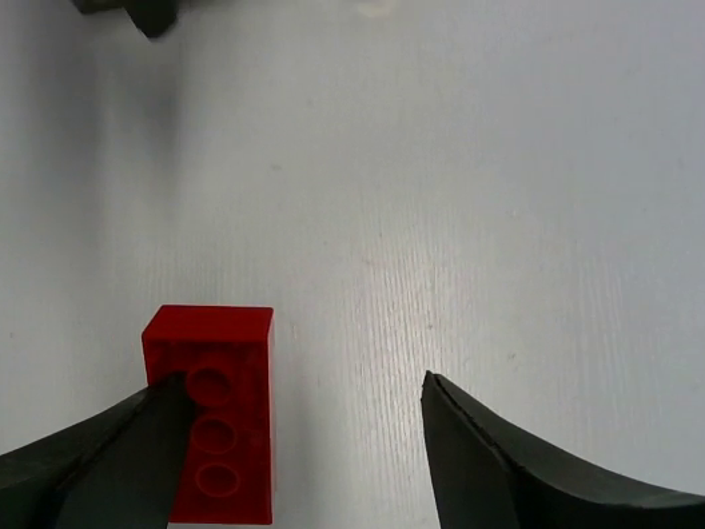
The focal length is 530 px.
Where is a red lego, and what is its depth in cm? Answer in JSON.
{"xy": [214, 343], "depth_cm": 13.2}
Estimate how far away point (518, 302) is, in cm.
32.5
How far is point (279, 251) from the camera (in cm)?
32.5
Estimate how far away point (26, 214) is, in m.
0.325
